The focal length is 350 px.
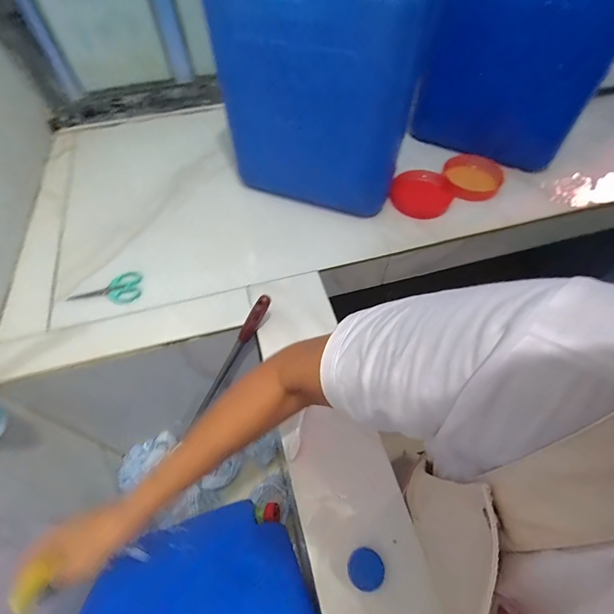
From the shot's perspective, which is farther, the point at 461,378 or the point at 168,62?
the point at 168,62

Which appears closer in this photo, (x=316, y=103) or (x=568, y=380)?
(x=568, y=380)

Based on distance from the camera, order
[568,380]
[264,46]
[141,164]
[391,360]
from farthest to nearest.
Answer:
[141,164] → [264,46] → [391,360] → [568,380]

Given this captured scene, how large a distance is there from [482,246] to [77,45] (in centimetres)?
99.1

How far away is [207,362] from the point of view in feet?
2.11

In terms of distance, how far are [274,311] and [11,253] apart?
1.646 feet

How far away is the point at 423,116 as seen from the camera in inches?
30.37

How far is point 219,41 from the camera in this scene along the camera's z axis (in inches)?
21.29

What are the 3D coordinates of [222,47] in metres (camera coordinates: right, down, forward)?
(-0.130, -0.401, 0.545)

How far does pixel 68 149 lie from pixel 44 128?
0.289 feet

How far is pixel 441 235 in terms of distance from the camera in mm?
688

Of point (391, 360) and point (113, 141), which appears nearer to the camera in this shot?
point (391, 360)

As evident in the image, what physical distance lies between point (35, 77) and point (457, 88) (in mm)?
916

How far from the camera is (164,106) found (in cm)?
89.2

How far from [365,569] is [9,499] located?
0.48 meters

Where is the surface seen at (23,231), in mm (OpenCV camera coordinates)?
(-559, -149, 696)

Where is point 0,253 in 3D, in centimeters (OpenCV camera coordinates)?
(-53.8, -9.4, 62.0)

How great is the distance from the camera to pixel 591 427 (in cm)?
14.6

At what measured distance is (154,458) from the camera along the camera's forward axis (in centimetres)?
77.6

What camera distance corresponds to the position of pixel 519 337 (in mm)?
157

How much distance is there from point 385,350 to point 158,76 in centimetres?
94.1

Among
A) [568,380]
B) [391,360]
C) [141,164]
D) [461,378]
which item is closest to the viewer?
[568,380]

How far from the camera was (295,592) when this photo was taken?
448mm
